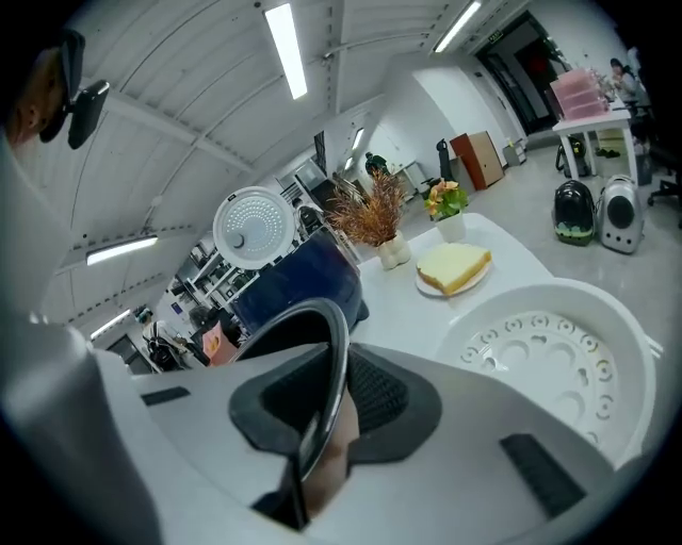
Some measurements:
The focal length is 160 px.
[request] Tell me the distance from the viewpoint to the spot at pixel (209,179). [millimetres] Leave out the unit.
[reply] 2079
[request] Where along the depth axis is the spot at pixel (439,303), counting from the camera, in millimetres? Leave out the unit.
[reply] 246
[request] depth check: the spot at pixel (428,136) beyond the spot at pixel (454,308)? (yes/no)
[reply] Yes
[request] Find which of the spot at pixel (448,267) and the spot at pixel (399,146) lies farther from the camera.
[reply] spot at pixel (399,146)
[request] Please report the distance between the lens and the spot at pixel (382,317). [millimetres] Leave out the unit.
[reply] 317
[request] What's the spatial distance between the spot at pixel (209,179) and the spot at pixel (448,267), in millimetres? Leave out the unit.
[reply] 3380
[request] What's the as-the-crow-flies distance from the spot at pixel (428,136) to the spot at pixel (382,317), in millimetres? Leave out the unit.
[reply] 3691
